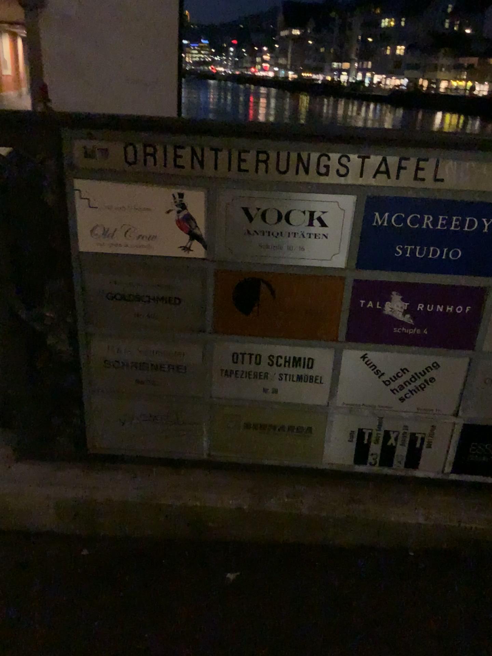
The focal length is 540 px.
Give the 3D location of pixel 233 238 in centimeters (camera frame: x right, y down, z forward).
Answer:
(-3, -21, 135)

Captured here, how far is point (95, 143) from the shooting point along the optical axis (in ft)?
4.21

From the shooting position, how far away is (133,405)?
1567 mm

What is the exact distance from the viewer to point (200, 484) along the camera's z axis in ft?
5.34

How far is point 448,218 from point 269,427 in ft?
2.45

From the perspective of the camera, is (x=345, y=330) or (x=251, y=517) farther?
(x=251, y=517)

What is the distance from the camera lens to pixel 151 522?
1.62 metres

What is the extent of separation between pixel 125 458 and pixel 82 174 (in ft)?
2.84

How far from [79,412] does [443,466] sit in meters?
1.21

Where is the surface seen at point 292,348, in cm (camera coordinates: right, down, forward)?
(13, 7, 146)

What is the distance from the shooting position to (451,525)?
1547mm

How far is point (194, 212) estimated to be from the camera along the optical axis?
52.4 inches

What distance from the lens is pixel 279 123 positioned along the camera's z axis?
123 cm

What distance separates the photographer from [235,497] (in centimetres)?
157

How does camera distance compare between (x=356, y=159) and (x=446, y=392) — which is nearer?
(x=356, y=159)

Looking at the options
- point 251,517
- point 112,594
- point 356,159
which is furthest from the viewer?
point 251,517

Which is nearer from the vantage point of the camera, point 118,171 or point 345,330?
point 118,171

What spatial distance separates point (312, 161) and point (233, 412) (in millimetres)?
723

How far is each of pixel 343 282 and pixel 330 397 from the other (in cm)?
34

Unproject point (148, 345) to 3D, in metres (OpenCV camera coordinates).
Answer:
(-0.26, 0.07, 1.49)

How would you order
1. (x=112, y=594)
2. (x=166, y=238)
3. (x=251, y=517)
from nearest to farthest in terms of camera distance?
(x=166, y=238)
(x=112, y=594)
(x=251, y=517)

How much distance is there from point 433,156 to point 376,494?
969 mm

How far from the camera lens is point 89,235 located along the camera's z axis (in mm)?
1355
